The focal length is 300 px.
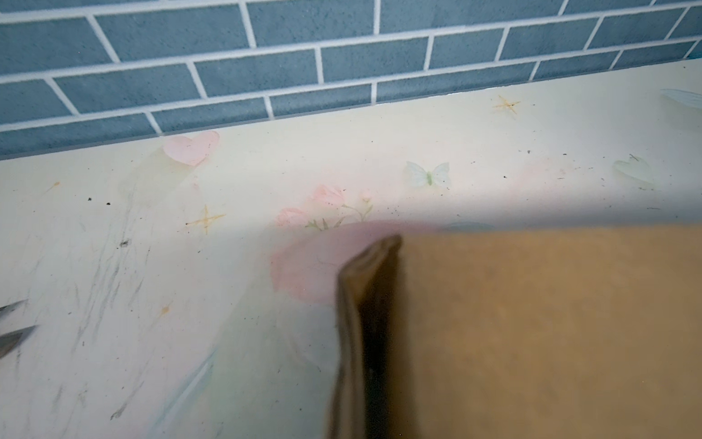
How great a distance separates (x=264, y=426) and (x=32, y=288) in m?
0.202

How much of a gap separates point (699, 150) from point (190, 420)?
491 millimetres

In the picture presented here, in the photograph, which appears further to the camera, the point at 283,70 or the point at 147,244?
the point at 283,70

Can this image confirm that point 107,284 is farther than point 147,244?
No

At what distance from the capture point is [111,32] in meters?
0.298

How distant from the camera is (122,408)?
176mm

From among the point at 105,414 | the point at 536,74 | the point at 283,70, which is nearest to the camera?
the point at 105,414

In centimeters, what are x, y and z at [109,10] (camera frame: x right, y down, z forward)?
(-20.1, -16.2, 28.7)

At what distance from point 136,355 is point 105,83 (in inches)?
10.33

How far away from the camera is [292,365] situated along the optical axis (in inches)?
7.30

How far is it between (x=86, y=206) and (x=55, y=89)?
0.412ft

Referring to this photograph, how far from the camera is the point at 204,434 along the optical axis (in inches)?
6.51

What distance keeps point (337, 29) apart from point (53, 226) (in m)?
0.302

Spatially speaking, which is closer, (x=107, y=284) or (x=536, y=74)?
(x=107, y=284)

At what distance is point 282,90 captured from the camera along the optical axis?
36.4cm

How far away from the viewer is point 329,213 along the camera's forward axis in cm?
26.1

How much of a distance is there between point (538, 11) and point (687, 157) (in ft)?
0.691

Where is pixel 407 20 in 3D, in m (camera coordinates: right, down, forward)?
(0.061, -0.192, 0.337)

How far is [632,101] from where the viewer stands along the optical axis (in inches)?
13.67

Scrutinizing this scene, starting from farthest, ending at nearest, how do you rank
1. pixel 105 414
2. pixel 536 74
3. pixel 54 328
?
pixel 536 74
pixel 54 328
pixel 105 414

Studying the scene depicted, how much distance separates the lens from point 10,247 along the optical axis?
25.3 centimetres

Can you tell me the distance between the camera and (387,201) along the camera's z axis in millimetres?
267

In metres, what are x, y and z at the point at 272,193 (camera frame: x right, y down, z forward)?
(-0.068, -0.020, 0.278)
